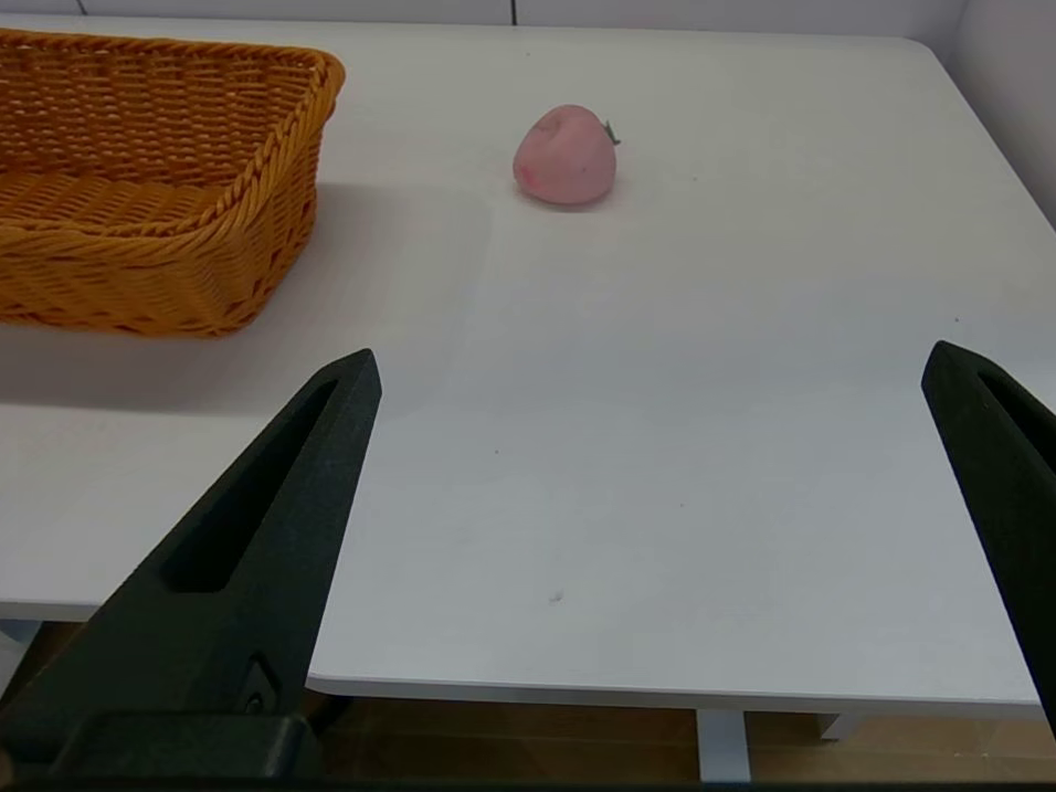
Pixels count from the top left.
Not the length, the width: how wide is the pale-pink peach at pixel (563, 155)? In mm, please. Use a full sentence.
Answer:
The real width of the pale-pink peach at pixel (563, 155) is roughly 58 mm.
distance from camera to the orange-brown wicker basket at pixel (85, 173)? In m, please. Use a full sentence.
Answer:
The camera sees the orange-brown wicker basket at pixel (85, 173) at a depth of 0.430 m.
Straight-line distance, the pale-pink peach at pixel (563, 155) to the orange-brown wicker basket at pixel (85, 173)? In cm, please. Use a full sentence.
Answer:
Measured in 3D, the distance from the pale-pink peach at pixel (563, 155) to the orange-brown wicker basket at pixel (85, 173) is 29.9 cm.
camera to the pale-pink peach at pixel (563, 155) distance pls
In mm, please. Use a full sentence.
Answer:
The distance between the lens and the pale-pink peach at pixel (563, 155) is 397 mm.
